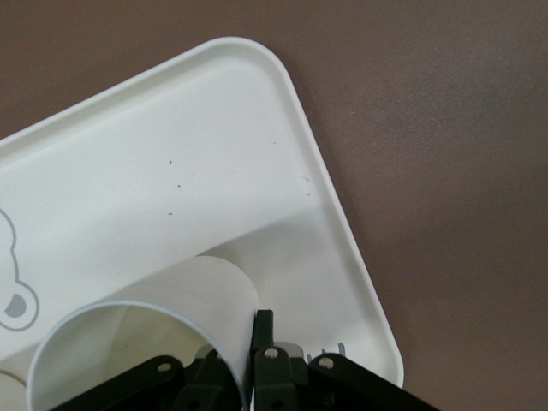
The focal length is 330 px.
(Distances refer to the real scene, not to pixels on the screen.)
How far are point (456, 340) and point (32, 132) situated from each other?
0.265m

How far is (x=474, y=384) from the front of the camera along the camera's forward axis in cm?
18.5

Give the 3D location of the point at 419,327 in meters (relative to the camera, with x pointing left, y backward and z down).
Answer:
(-0.080, -0.185, 0.068)

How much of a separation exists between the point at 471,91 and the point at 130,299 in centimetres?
18.7

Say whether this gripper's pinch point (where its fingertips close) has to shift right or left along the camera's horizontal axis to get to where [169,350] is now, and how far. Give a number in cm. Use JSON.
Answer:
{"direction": "left", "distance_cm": 4.4}

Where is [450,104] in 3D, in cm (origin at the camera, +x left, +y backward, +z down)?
(-9.3, -17.5, -5.4)

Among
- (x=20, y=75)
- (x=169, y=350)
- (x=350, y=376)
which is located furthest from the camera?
(x=20, y=75)

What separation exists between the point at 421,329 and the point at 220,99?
0.170 meters

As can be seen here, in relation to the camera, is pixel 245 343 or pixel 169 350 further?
pixel 169 350

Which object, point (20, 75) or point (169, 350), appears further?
point (20, 75)

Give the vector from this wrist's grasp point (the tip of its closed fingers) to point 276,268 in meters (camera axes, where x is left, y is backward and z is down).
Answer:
(-0.011, -0.023, -0.025)

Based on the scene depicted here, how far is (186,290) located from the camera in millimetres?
117

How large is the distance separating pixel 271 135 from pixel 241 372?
0.386 ft

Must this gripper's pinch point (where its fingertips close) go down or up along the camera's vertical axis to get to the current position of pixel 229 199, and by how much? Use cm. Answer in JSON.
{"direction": "up", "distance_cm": 6.4}

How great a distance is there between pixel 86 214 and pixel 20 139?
5.4 cm

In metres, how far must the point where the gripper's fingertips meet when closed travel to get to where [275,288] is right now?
0.029

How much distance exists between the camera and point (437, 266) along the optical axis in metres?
0.182

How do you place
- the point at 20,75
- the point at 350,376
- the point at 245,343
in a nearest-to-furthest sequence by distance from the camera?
the point at 350,376 → the point at 245,343 → the point at 20,75

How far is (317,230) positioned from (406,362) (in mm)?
91

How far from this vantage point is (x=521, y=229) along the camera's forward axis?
0.176 meters

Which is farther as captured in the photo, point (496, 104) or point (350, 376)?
point (496, 104)

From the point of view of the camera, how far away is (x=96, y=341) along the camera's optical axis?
5.16 inches

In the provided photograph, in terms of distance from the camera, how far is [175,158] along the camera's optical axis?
18.6cm

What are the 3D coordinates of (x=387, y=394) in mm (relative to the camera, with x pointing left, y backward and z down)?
(-32, -93, 53)

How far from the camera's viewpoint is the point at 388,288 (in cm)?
18.5

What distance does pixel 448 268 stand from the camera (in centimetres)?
18.1

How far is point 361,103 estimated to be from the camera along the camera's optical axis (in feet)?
0.584
